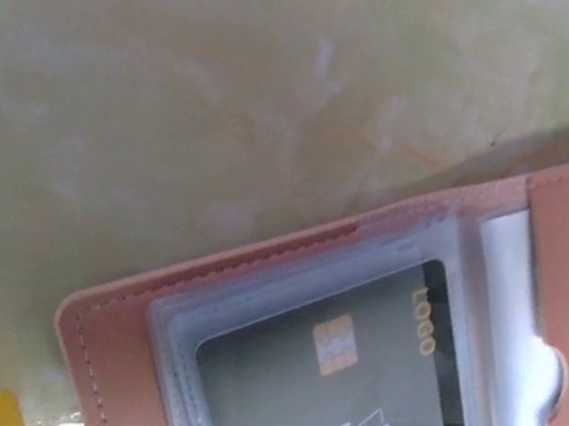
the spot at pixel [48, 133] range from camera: 9.6 centimetres
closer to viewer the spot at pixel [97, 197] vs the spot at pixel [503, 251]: The spot at pixel [97, 197]
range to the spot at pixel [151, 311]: 10.5 centimetres
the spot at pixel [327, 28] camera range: 11.2 centimetres
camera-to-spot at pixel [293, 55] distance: 11.0 centimetres
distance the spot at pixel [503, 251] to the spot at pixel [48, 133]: 9.7 centimetres
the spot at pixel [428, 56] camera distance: 12.1 centimetres
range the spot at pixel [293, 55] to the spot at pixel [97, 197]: 4.6 centimetres
